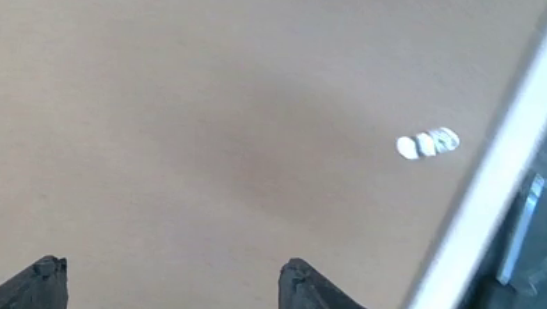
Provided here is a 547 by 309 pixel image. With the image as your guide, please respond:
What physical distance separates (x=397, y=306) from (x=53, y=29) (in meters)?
0.199

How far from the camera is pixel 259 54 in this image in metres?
0.265

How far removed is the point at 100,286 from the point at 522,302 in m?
0.192

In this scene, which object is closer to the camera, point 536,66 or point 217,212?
point 536,66

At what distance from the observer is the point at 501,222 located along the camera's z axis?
0.273 meters

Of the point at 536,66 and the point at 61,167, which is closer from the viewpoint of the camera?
the point at 536,66

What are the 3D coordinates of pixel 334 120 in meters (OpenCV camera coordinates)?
(0.025, -0.014, 0.265)

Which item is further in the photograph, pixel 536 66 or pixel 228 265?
pixel 228 265

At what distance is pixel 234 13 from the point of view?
0.264 metres

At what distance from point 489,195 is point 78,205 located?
0.590 feet

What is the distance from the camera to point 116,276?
0.278 metres

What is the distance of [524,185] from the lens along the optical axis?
0.272 m

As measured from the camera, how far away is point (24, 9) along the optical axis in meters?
0.271

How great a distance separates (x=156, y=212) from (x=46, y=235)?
2.23 inches

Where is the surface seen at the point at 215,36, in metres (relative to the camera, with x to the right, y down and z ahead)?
(-0.026, -0.051, 0.265)

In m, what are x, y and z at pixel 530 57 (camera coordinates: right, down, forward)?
(0.101, -0.038, 0.256)

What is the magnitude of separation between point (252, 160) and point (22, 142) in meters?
0.110

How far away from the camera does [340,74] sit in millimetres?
263

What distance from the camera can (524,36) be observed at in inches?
10.13

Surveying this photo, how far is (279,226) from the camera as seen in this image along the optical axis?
10.64 inches

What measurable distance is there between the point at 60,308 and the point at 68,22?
0.170 meters
